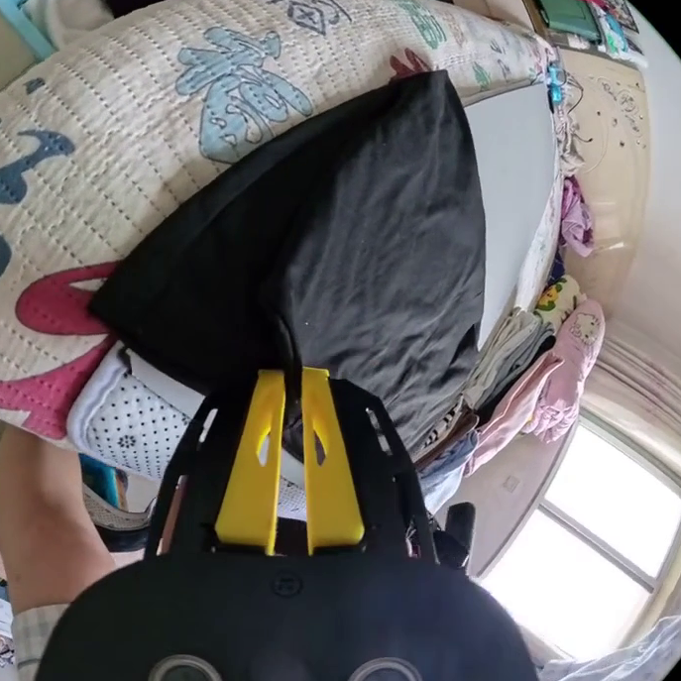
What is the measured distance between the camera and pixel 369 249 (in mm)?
191

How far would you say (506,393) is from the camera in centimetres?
66.8

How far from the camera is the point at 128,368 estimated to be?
0.108 meters

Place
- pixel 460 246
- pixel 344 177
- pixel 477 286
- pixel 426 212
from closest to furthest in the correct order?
pixel 344 177 → pixel 426 212 → pixel 460 246 → pixel 477 286

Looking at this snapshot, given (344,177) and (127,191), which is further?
(344,177)

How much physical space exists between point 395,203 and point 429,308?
0.431 ft

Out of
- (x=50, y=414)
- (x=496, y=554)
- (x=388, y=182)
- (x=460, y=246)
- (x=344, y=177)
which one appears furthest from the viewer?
(x=496, y=554)

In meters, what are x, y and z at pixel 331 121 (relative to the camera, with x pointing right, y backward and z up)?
(0.000, -0.143, 0.135)

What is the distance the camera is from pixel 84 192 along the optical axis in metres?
0.072

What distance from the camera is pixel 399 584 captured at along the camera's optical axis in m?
0.043

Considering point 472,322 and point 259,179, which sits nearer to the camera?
point 259,179

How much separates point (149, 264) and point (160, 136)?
0.062 metres

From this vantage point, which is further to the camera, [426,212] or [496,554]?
[496,554]

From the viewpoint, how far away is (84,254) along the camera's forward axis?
0.080 metres

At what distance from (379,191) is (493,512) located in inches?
75.81

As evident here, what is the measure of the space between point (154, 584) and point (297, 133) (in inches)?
7.66

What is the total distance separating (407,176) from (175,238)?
0.555 ft

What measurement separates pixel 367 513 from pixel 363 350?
6.69 inches

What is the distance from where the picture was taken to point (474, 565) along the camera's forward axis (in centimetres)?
122.9

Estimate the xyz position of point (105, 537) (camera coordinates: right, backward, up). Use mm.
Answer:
(-374, -268, -323)

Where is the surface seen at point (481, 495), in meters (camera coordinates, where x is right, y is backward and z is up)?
(0.932, -1.492, -0.938)

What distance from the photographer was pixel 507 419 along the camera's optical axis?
0.648 meters

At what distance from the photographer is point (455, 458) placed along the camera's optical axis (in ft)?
1.922
